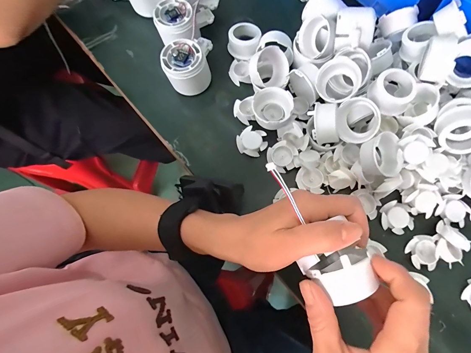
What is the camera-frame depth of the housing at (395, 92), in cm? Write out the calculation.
Edges: (379, 111), (413, 77)
True size across the line of sight ~ 5.8 cm
Size in pixels = sqrt((413 - 379)**2 + (111 - 77)**2) = 48 px
Focal length ~ 270 px
Depth = focal length * true size / size in pixels = 270 * 5.8 / 48 = 32.6 cm
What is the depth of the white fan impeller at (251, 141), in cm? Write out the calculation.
Edges: (236, 142), (267, 142)
True size across the line of sight ~ 4.3 cm
Size in pixels = 267 - 236 = 31 px
Depth = focal length * true size / size in pixels = 270 * 4.3 / 31 = 37.5 cm
